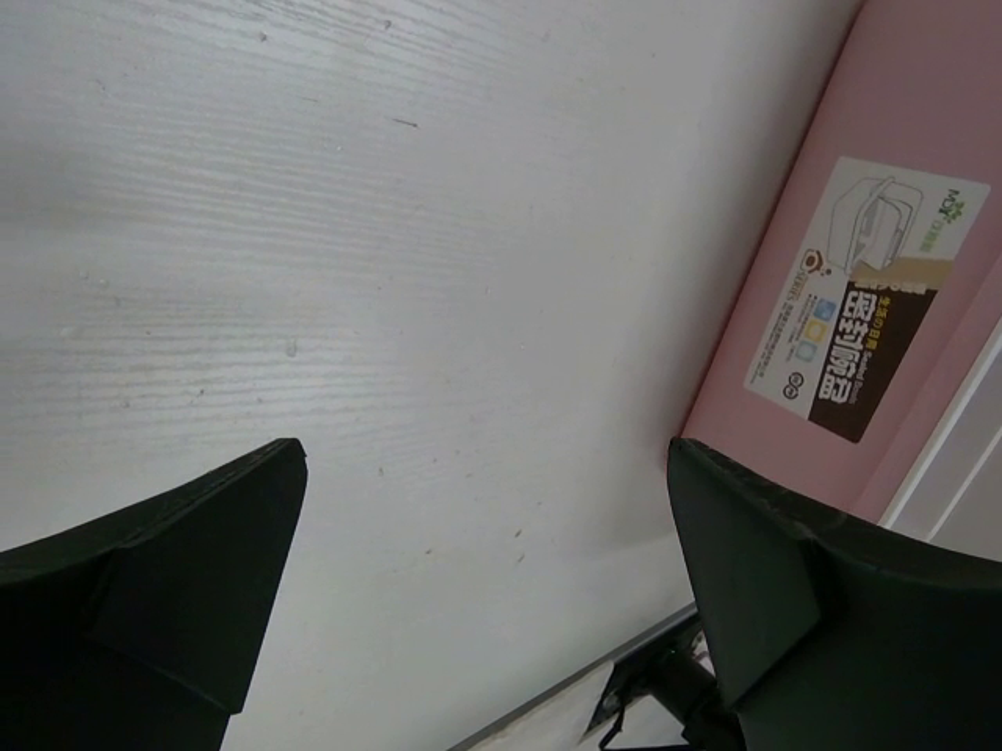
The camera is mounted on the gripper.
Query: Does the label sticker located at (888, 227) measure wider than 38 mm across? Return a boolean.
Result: true
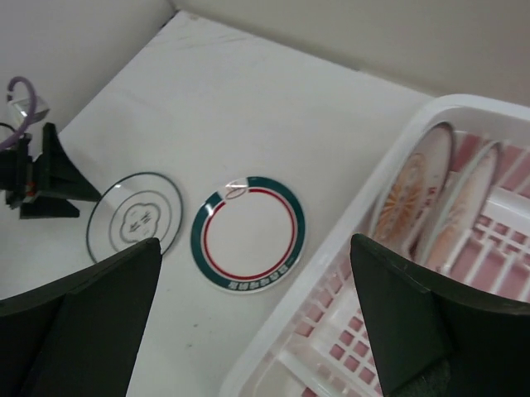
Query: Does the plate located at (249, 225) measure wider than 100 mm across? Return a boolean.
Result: true
